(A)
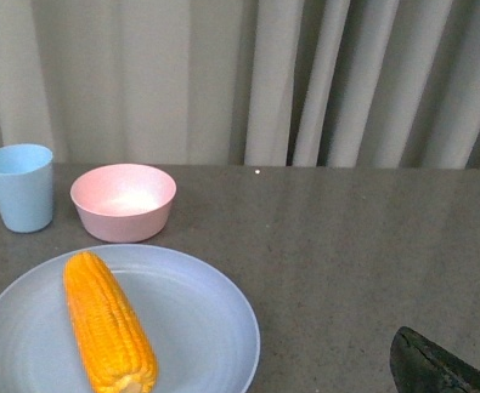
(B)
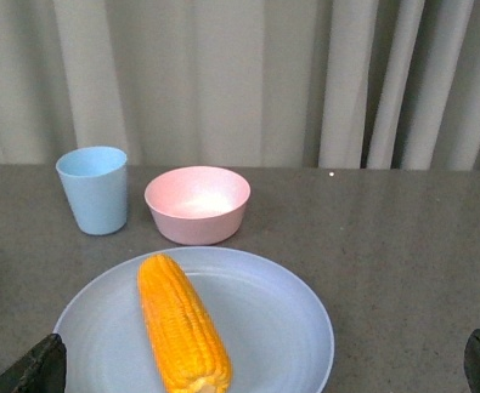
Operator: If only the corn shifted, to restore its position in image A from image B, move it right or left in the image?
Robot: Left.
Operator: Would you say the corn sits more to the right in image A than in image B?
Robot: No.
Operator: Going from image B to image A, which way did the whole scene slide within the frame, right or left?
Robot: Left.
